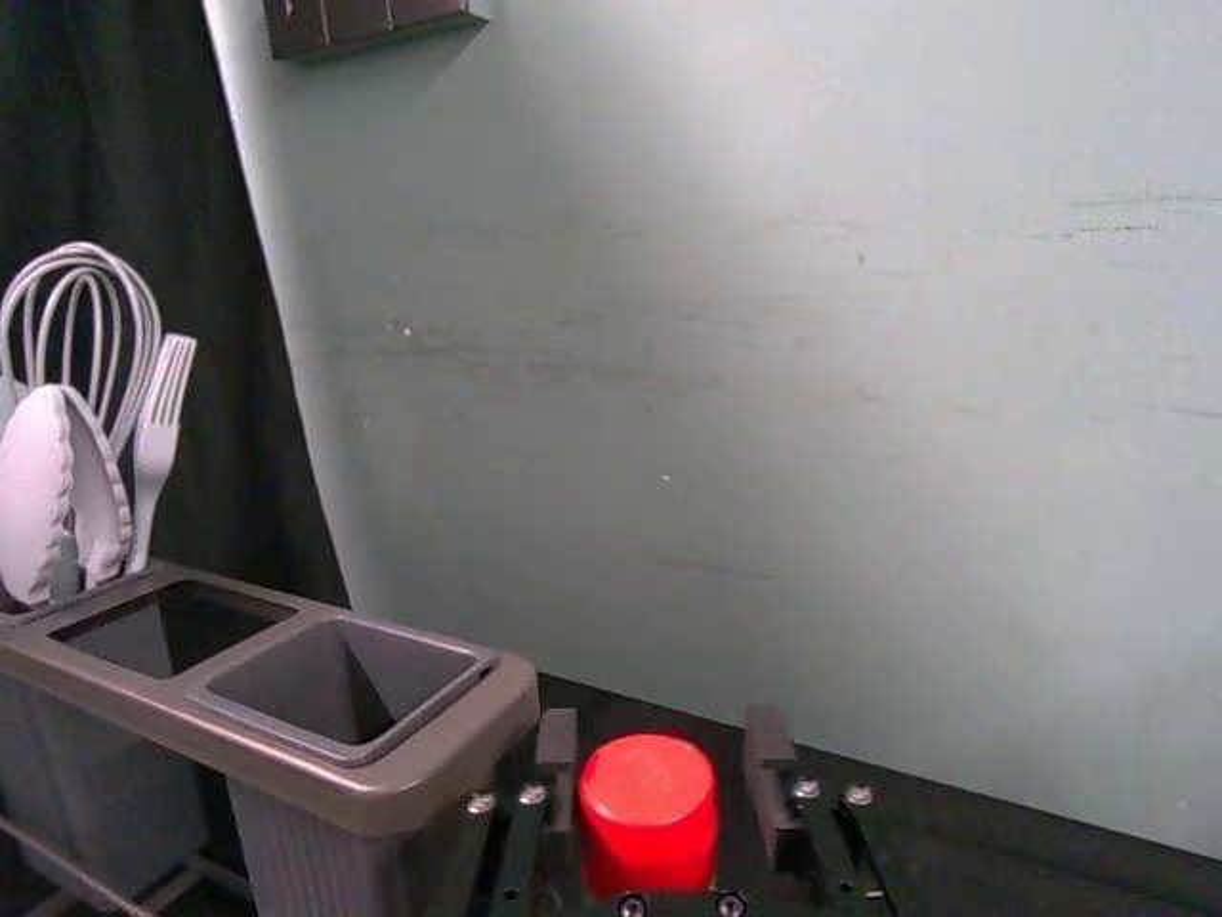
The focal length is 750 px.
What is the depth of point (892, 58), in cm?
56.1
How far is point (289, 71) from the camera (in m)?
0.835
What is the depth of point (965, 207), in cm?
56.8
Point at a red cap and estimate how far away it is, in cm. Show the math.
Pixel: (650, 812)
Opposite edges: (579, 819), (718, 809)
Size in the image = √((718 - 579)² + (819 - 809)²) = 139 px
Real size ≈ 2.6 cm
Depth = focal length × real size / size in the image = 750 × 2.6 / 139 = 14.0 cm
